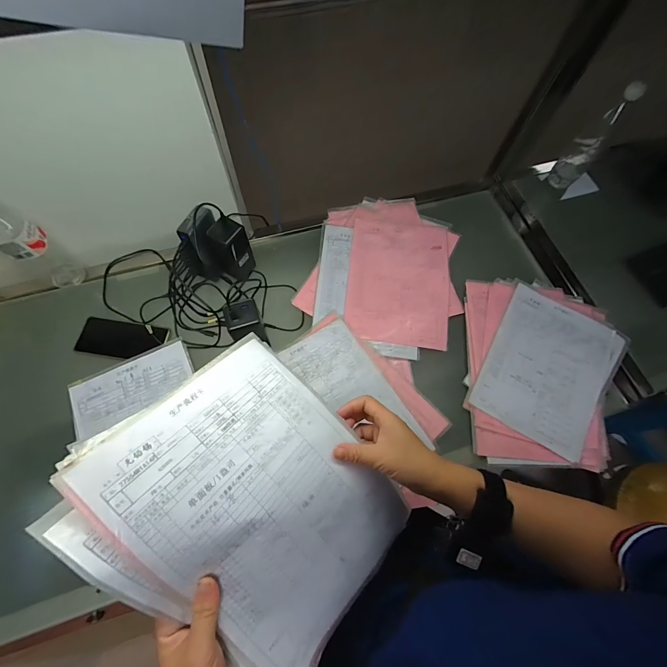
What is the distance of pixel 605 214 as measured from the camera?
1.06 meters

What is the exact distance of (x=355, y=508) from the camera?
36.3 centimetres

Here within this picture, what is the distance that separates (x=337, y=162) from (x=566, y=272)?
0.70 meters

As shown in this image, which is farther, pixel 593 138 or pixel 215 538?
pixel 593 138

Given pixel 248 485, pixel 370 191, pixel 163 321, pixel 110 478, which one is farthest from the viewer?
pixel 370 191

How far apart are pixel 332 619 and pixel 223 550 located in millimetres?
153

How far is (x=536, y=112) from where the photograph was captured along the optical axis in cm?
64.6

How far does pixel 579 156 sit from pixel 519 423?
2.095 ft

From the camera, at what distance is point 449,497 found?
0.34 meters

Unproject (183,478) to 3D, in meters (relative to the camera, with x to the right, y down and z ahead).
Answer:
(-0.133, 0.129, 0.289)

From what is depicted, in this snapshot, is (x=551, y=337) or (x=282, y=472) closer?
(x=282, y=472)

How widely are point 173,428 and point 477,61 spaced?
0.91 m

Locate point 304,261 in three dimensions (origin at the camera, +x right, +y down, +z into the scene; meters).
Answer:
(-0.065, -0.161, 0.727)

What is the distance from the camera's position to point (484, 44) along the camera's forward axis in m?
0.68

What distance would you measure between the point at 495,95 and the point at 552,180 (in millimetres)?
268

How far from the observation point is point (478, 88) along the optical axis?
0.72 metres

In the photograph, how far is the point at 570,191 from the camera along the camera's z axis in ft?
6.17

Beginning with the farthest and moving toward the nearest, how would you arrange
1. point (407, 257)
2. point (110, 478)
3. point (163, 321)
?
point (407, 257)
point (163, 321)
point (110, 478)

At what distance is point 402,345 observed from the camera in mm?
651

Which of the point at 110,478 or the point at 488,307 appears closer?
the point at 110,478

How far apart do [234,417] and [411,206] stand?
0.65m

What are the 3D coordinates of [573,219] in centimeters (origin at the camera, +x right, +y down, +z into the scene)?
(91.6, -43.6, 123.8)

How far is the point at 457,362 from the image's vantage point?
66.4cm
